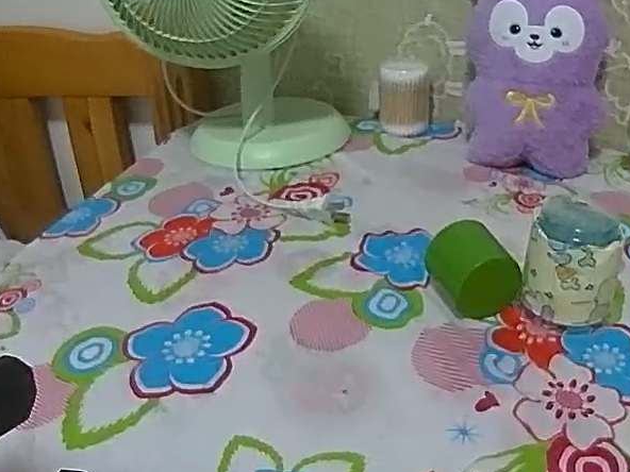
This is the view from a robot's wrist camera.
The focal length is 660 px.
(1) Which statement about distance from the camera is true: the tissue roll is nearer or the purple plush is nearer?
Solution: The tissue roll is nearer
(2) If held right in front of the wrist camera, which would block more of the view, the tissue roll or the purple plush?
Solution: The purple plush
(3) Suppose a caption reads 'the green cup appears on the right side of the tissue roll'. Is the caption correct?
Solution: No
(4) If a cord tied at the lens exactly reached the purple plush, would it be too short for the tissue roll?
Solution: No
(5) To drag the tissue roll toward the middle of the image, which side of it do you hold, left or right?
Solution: Left
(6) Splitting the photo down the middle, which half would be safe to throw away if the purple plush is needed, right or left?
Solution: Left
